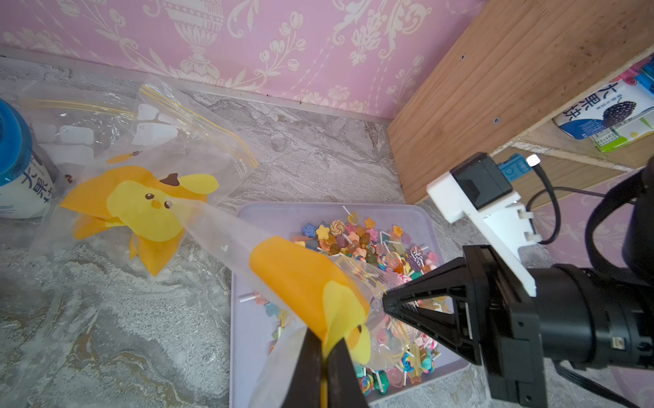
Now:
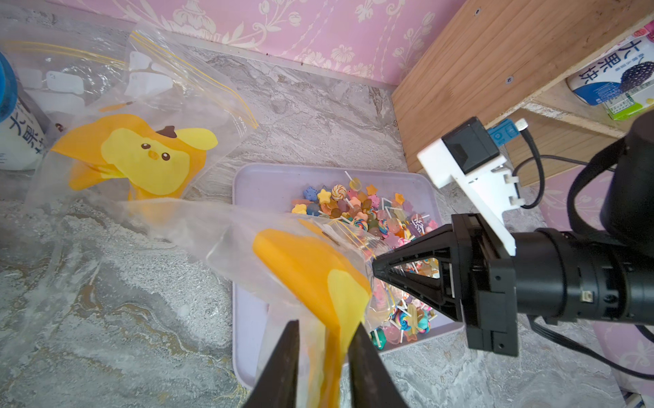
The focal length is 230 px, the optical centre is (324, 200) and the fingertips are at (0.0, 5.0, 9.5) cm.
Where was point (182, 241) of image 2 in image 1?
[181, 283]
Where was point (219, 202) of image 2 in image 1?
[218, 242]
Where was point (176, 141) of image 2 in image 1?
[178, 189]
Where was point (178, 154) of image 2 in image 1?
[180, 201]
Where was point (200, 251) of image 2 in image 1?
[199, 293]
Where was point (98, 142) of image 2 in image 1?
[104, 196]
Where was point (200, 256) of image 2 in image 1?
[199, 299]
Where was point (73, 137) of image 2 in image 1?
[80, 191]
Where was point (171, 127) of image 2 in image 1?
[174, 174]
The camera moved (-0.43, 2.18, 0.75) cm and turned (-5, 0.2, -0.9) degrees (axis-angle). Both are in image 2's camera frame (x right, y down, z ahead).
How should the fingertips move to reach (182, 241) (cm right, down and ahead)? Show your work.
In image 1: (181, 283)
Lens distortion: small, but non-square pixels can throw off triangulation
Depth by eye ≈ 28.2 cm
Right of the camera ≈ -17.5 cm
Down from the camera ≈ 4.7 cm
Offset = (right, down, depth) - fingertips = (-17.5, 4.7, 28.2) - (0.0, 5.0, 9.5) = (-17.5, -0.3, 18.7) cm
Between the fingers? no
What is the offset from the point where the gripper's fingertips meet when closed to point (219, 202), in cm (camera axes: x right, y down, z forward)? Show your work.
In image 1: (218, 242)
Lens distortion: small, but non-square pixels can throw off triangulation
Depth by eye ≈ 31.6 cm
Right of the camera = (x - centre x) · depth / focal length = (219 - 324) · 31.6 / 230 = -14.4 cm
Down from the camera = (y - centre y) · depth / focal length = (202 - 200) · 31.6 / 230 = 0.3 cm
Offset = (right, down, depth) - fingertips = (-14.4, 0.3, 31.6) - (0.0, 5.0, 9.5) = (-14.4, -4.7, 22.1) cm
Between the fingers? no
